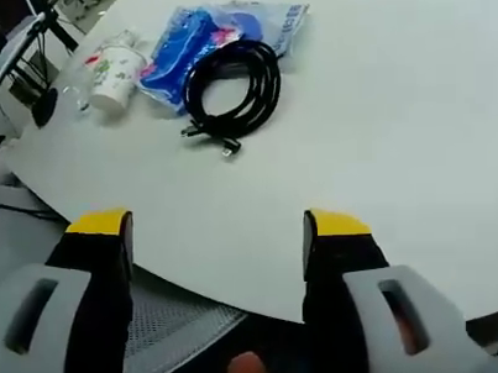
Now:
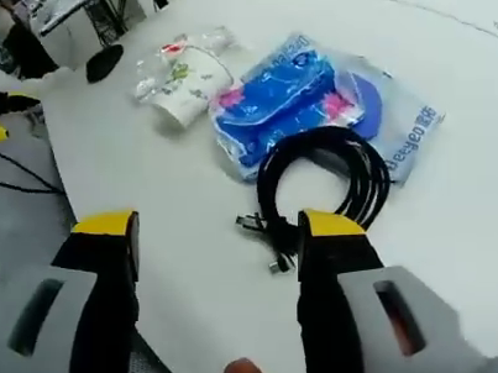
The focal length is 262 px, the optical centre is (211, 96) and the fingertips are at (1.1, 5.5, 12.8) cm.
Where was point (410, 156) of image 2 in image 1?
[288, 35]
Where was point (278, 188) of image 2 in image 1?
[202, 102]
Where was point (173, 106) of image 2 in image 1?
[107, 90]
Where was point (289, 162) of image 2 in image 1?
[205, 86]
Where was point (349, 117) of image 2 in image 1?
[233, 38]
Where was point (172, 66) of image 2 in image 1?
[97, 68]
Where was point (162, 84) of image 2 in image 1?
[93, 81]
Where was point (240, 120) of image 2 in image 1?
[157, 75]
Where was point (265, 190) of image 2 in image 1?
[192, 105]
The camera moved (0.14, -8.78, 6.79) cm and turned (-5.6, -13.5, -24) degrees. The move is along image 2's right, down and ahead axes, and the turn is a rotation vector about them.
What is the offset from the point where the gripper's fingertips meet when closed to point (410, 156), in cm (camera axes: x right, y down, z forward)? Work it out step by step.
Match in image 1: (288, 35)
Lens distortion: too large to triangulate
Depth ≈ 16.6 cm
Right of the camera ≈ 16.5 cm
Down from the camera ≈ 4.9 cm
From the fingertips = (right, down, depth) - fingertips = (16.5, 4.9, 16.6) - (1.1, 5.5, 12.8) = (15.4, -0.6, 3.8) cm
Would closing now pinch that exact spot? no
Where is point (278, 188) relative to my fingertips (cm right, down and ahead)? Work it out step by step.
Match in image 1: (202, 102)
Lens distortion: small
Without the rotation = (202, 102) rotated by (5.6, 13.5, 24) degrees = (266, 86)
Disparity in y = 86 - 188 = -102 px
Pixels from centre = 86 - 96 = -10 px
Depth = (focal length · move down - pixels from centre · move ahead) / disparity = (262 · (-8.78) - (-10) · 6.79) / (-102) = (-2300.36 - (-67.9)) / (-102) = -2232.46 / (-102) = 21.9 cm
Right of the camera ≈ 6.0 cm
Down from the camera ≈ 8.2 cm
From the fingertips = (right, down, depth) - fingertips = (6.0, 8.2, 21.9) - (1.1, 5.5, 12.8) = (4.9, 2.7, 9.1) cm
Would closing now pinch that exact spot? no
